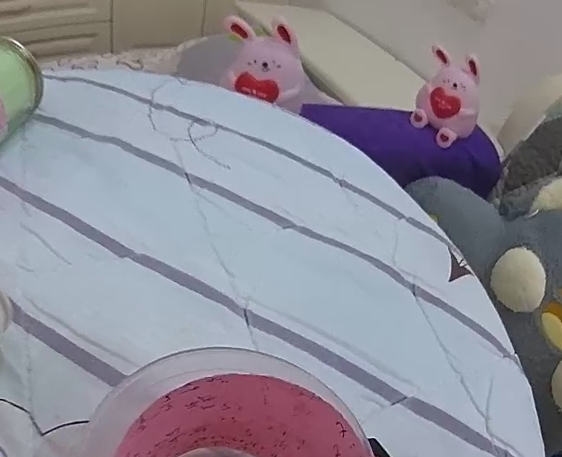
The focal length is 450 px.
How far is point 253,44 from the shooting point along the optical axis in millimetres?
539

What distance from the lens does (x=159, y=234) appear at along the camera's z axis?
219 mm

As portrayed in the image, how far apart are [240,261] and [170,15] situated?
1.81m

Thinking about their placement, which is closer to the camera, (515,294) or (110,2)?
(515,294)

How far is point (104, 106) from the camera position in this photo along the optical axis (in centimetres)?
29.7

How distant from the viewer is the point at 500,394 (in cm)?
20.1

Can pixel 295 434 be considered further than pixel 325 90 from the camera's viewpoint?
No

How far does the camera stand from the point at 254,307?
200 millimetres

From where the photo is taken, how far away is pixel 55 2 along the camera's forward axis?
57.36 inches

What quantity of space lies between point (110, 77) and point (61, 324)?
239 millimetres

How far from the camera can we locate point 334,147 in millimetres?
321

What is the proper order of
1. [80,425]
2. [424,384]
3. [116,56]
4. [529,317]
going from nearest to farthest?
1. [80,425]
2. [424,384]
3. [529,317]
4. [116,56]

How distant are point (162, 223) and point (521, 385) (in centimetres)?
21.6

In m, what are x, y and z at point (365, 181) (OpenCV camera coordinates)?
(0.057, -0.032, 0.299)

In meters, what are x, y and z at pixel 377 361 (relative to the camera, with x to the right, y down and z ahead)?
(0.045, 0.058, 0.194)

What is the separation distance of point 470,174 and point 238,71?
433 millimetres

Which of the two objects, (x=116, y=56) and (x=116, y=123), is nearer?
(x=116, y=123)

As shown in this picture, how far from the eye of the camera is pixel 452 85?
2.268 feet

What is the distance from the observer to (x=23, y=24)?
4.739 feet

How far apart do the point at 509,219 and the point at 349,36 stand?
967 mm

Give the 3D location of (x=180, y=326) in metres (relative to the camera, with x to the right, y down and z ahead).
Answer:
(-0.042, 0.041, 0.183)

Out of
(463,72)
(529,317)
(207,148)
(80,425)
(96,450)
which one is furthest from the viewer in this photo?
(463,72)

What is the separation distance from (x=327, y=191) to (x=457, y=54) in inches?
42.82
